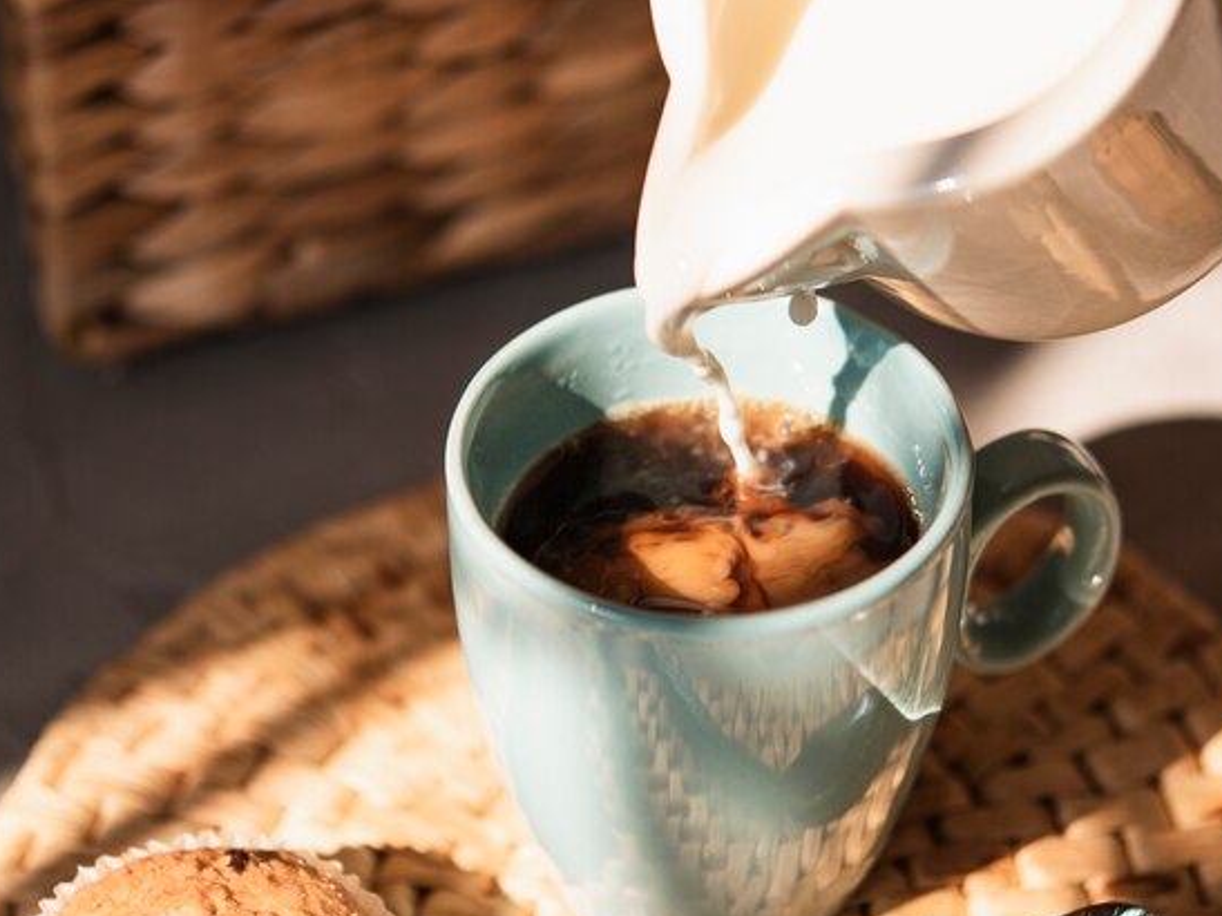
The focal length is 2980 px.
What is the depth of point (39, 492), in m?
0.680
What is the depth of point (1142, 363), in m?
0.721
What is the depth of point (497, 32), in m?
0.688
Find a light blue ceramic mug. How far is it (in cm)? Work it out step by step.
Position in the image: (742, 700)
Endpoints: (568, 888), (930, 365)
Apparent size = sqrt((930 - 568)^2 + (888 - 365)^2) = 636 px
Real size: about 10.9 cm
Depth = focal length * real size / apparent size = 2980 * 10.9 / 636 = 51.1 cm
